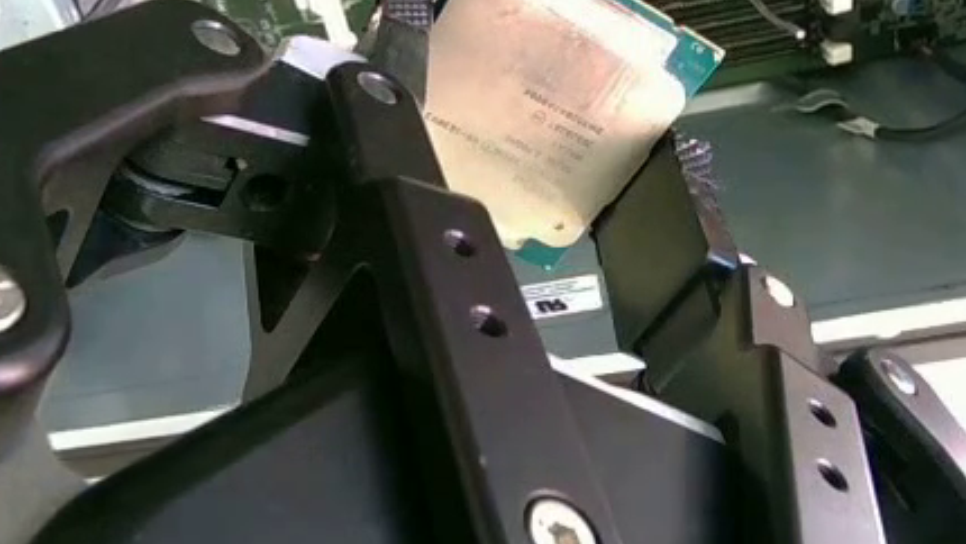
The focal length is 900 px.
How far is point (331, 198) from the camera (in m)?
0.11
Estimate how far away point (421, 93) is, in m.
0.12
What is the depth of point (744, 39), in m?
0.34
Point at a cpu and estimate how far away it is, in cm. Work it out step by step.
Pixel: (564, 118)
Edge pixels: (427, 34), (640, 162)
Size in pixels = √((640 − 427)² + (162 − 34)²) = 249 px
Actual size ≈ 4.2 cm
Distance = focal length × actual size / size in pixels = 900 × 4.2 / 249 = 15.2 cm
